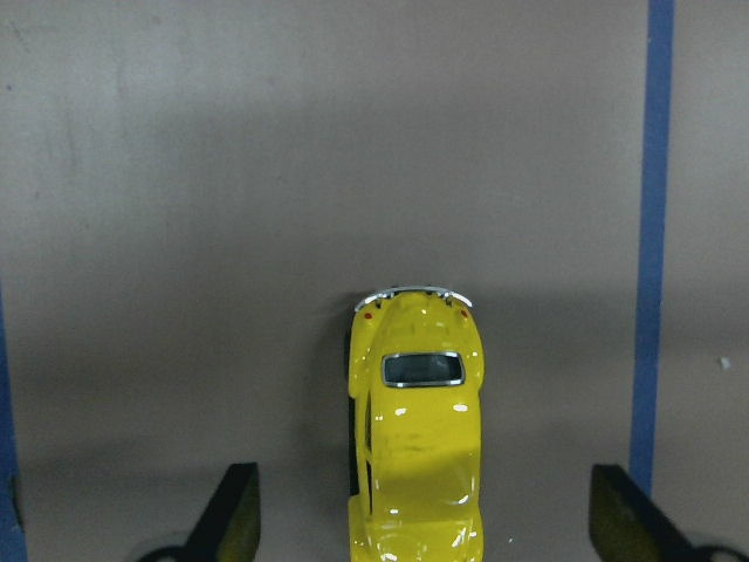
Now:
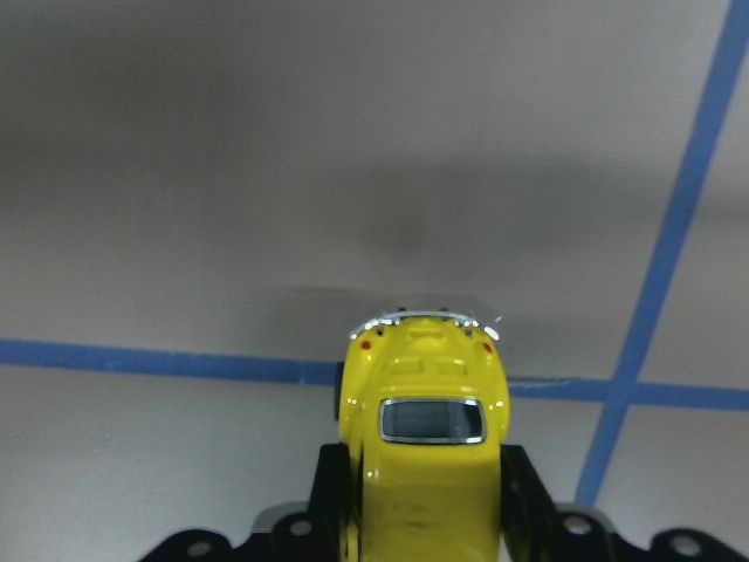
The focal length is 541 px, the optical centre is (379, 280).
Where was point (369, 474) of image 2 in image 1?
moved
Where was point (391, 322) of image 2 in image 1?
moved
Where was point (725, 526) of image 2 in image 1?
out of view
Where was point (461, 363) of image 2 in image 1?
moved
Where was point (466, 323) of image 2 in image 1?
moved
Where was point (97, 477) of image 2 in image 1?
out of view
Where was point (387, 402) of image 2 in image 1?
moved
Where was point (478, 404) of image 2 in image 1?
moved
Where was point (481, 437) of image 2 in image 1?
moved
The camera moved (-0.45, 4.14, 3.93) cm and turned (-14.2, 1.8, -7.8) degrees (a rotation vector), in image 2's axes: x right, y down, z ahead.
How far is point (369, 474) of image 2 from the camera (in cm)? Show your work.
Match in image 1: it moved, so can't triangulate
Estimated depth ≈ 12.9 cm
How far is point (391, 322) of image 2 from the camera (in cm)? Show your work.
Match in image 1: it moved, so can't triangulate
Estimated depth ≈ 16.4 cm
